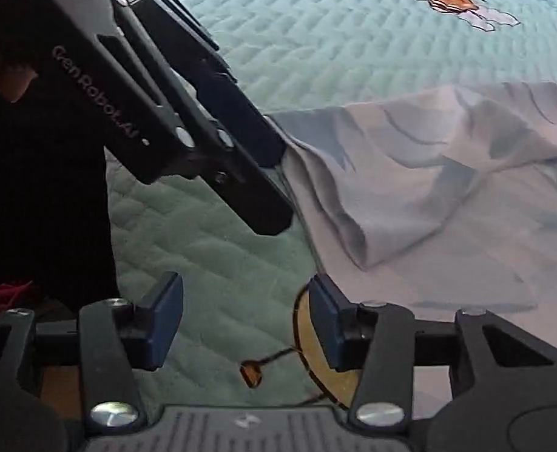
Operator: Give the depth of pixel (215,248) relative to the camera. Reply in plain English.
Robot: Pixel (215,248) sits about 0.205 m away.
Operator: Give the depth of pixel (173,375) relative to the camera. Reply in plain English.
Robot: Pixel (173,375) sits about 0.171 m away.
Operator: Give the depth of pixel (310,354) relative to the camera. Reply in plain English.
Robot: Pixel (310,354) sits about 0.177 m away.
Operator: Give the depth of pixel (519,182) relative to the camera. Reply in plain English.
Robot: Pixel (519,182) sits about 0.252 m away.
Operator: Give the depth of pixel (281,228) relative to the camera. Reply in plain English.
Robot: Pixel (281,228) sits about 0.191 m away.
Operator: Give the depth of pixel (239,62) relative to the camera. Reply in plain English.
Robot: Pixel (239,62) sits about 0.296 m away.
